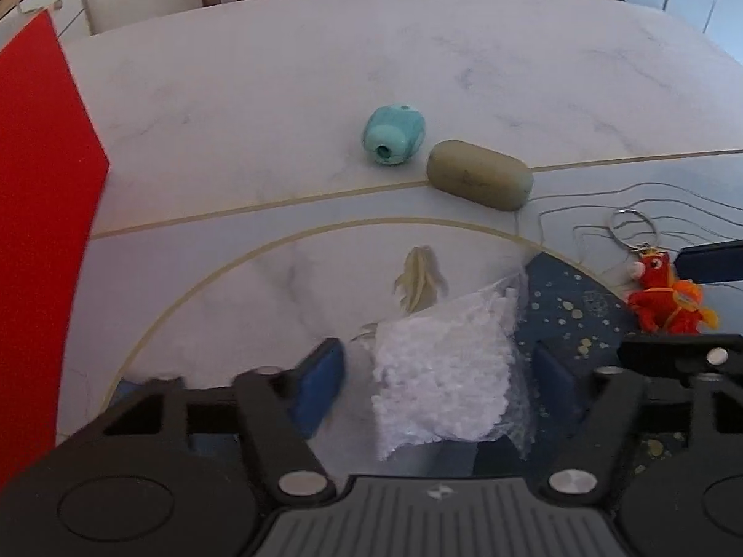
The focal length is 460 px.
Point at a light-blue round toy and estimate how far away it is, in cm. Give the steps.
Pixel: (393, 134)
Edge pixels: (367, 122), (419, 146)
Apparent span = √((419 - 367)² + (146 - 122)²) = 57 px
True span ≈ 3.0 cm
Depth = focal length × true span / apparent span = 460 × 3.0 / 57 = 24.2 cm
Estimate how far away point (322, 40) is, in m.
0.334
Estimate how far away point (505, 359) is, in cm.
14.1
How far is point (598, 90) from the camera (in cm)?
31.5
